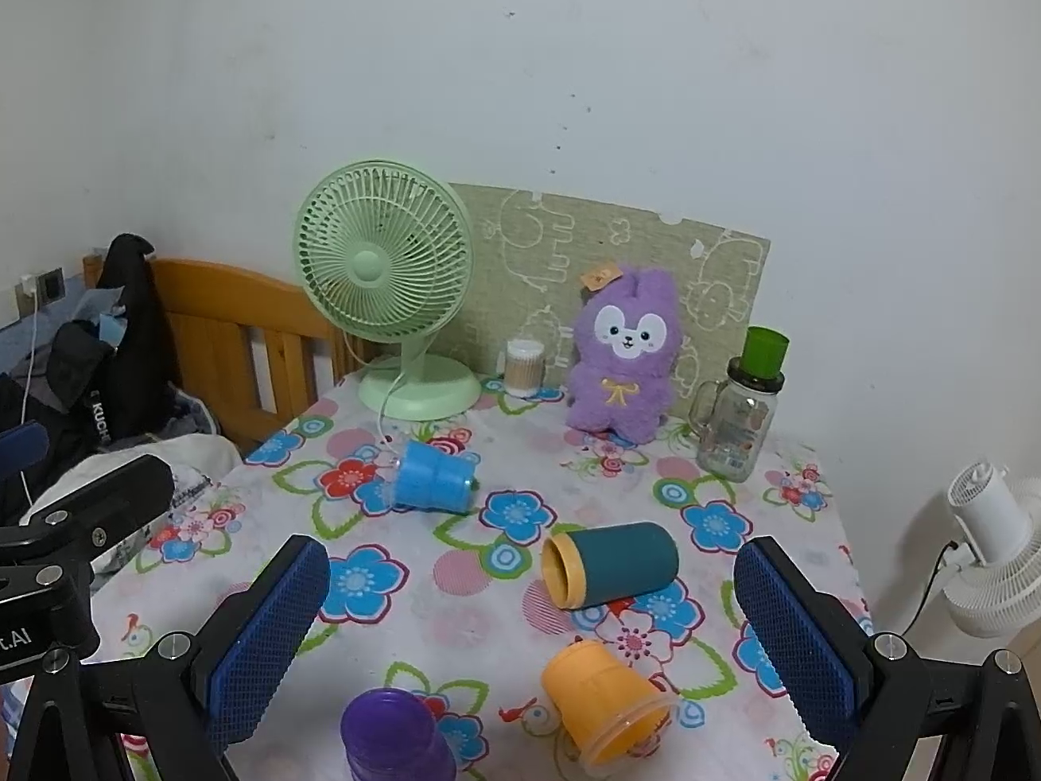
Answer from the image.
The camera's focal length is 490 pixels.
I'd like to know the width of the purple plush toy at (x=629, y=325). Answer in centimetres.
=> About 12.9 centimetres.
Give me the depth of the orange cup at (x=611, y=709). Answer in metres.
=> Approximately 0.248 metres.
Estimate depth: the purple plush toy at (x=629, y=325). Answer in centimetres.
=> The purple plush toy at (x=629, y=325) sits about 60.2 centimetres away.
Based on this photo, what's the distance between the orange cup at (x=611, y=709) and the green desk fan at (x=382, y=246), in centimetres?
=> Best guess: 46.6 centimetres.
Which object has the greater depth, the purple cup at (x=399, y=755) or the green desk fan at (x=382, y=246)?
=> The green desk fan is further.
